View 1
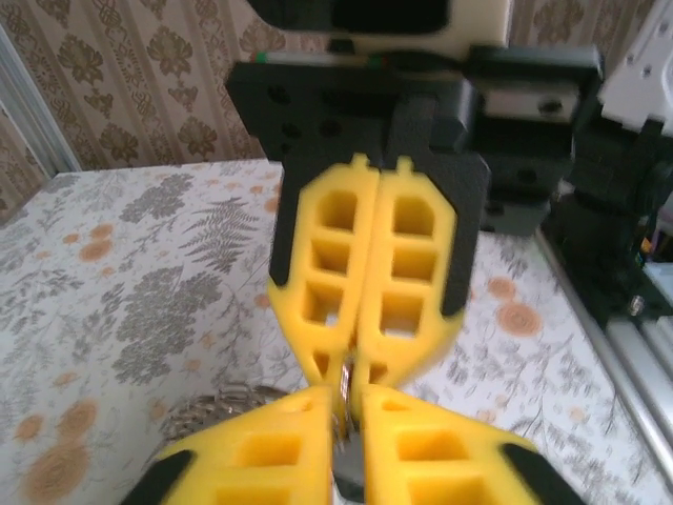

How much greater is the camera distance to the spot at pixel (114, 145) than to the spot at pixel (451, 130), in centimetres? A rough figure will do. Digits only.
61
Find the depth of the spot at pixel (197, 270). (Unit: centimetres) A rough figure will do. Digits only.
47
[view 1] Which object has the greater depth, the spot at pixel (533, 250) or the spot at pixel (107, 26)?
spot at pixel (107, 26)
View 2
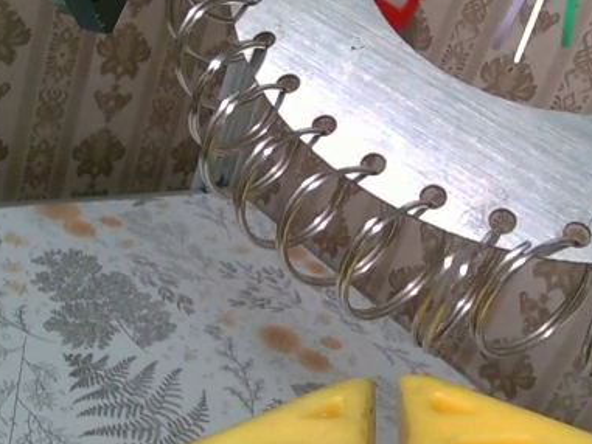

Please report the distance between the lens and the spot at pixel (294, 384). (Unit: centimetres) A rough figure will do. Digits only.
56
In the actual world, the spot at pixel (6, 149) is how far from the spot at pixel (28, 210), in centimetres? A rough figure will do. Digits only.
10
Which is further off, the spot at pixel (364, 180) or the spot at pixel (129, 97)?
spot at pixel (129, 97)
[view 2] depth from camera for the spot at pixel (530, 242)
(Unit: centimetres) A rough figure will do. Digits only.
9
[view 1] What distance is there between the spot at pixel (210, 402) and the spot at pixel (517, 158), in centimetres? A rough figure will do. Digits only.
31
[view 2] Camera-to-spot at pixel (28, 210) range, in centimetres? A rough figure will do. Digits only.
67
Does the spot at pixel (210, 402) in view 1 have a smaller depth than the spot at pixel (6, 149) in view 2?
yes
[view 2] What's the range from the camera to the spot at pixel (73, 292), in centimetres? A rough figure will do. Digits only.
58
